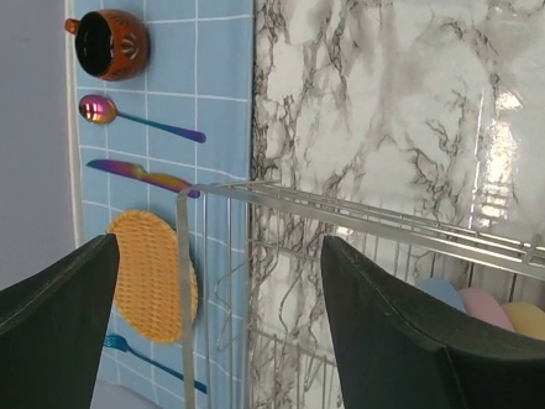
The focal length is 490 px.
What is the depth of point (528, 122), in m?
0.356
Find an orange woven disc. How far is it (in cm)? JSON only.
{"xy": [146, 290], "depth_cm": 64.9}
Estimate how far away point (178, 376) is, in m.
0.657
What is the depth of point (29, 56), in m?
0.649
